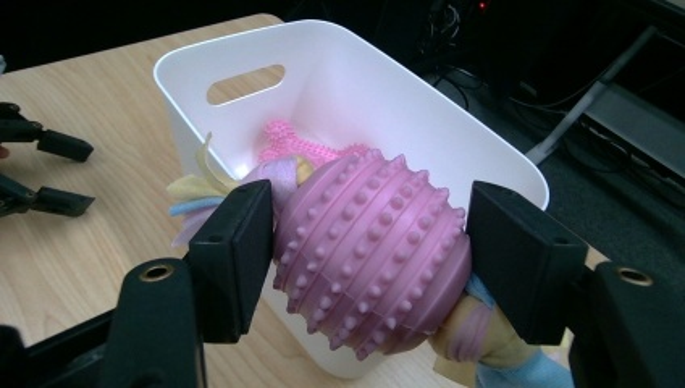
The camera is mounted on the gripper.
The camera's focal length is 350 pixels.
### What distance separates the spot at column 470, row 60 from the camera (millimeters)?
about 1899 millimeters

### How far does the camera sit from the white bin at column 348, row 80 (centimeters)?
about 34.8 centimeters

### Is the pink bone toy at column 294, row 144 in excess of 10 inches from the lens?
yes

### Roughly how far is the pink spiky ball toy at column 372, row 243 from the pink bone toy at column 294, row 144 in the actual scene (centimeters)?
about 30.0 centimeters

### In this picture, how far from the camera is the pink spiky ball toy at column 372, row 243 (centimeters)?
about 7.7 centimeters

